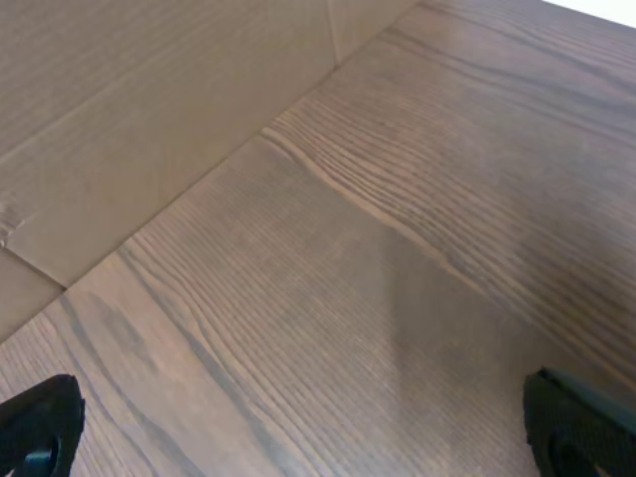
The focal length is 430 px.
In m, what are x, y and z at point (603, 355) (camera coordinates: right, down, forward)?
(0.200, 0.082, 0.300)

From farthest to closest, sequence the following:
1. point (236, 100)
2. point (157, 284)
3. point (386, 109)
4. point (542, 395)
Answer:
point (386, 109) > point (236, 100) > point (157, 284) > point (542, 395)

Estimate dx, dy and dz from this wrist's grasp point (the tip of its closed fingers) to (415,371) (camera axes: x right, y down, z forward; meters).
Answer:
(0.073, 0.064, 0.223)

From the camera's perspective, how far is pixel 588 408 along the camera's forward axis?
0.242ft

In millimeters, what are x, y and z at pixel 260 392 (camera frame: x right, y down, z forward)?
(-45, 119, 331)

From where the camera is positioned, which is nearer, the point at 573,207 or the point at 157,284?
the point at 573,207

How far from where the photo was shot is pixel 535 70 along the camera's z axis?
1.484 feet

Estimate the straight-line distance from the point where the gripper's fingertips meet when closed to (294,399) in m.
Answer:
0.245

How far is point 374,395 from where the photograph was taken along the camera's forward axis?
0.314 meters

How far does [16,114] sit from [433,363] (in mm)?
351

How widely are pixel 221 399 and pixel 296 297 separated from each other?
0.100m

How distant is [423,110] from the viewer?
45.3 centimetres

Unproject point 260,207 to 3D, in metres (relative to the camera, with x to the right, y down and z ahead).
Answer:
(-0.057, -0.031, 0.425)

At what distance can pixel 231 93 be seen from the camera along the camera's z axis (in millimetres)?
426

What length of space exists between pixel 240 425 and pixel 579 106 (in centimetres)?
42.4

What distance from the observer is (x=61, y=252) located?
388 mm

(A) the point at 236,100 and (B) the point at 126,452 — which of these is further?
(A) the point at 236,100

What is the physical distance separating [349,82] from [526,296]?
305 mm

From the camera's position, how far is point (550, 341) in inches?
12.27

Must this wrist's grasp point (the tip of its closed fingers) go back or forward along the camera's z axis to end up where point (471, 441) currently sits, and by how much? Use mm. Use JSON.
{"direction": "forward", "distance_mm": 193}

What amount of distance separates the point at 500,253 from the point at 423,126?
16.0 cm

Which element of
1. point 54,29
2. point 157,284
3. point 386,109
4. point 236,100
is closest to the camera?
point 54,29

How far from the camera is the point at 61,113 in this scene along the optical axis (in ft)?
1.065

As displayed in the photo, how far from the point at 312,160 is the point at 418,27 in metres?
0.235

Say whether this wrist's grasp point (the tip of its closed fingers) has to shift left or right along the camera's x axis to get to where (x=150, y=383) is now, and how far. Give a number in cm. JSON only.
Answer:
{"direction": "left", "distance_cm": 13.7}

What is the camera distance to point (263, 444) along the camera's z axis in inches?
12.25

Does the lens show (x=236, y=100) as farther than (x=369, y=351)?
Yes
